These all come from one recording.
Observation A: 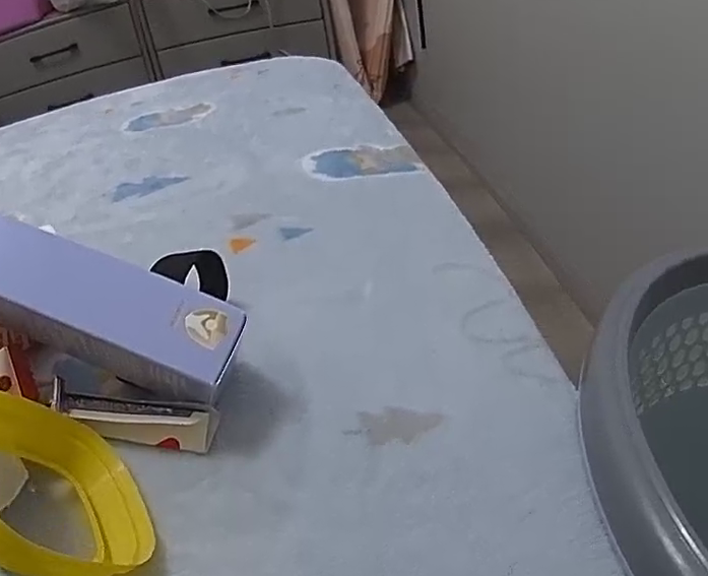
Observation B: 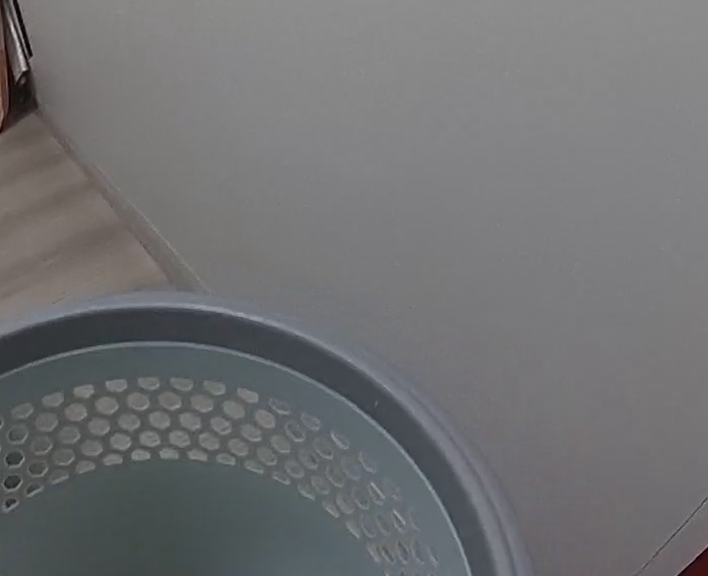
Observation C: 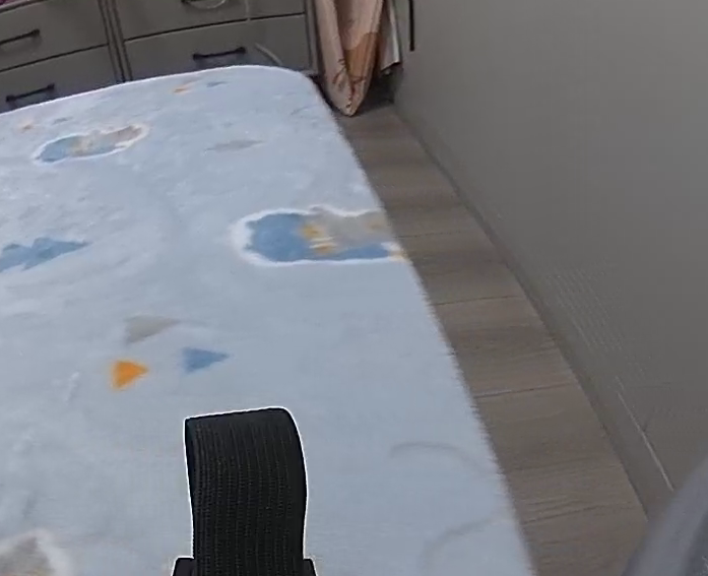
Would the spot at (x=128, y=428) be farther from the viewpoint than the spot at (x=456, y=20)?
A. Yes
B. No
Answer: B
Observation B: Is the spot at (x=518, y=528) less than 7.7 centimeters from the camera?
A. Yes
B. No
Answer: B
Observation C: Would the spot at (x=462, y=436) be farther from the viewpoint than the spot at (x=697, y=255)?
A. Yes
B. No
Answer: B
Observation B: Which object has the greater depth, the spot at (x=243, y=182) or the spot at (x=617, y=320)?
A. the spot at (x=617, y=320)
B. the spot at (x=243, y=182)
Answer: B
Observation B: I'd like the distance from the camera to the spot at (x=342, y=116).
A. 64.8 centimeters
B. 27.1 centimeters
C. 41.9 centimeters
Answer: C
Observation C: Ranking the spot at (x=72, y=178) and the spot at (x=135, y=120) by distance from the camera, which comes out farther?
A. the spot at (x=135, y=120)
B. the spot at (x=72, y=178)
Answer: A
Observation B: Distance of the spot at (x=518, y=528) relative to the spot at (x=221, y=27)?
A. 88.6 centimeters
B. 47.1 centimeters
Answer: B
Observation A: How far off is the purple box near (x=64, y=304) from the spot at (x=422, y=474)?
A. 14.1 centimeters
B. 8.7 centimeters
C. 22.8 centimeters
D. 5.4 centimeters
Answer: A
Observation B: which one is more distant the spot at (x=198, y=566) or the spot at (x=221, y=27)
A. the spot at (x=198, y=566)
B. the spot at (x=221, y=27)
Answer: B
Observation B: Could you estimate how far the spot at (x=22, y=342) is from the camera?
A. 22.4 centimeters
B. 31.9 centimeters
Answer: A
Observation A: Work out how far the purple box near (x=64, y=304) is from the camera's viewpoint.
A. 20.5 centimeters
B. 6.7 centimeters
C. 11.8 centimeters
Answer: A
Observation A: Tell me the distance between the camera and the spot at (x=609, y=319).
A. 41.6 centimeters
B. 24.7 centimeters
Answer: B
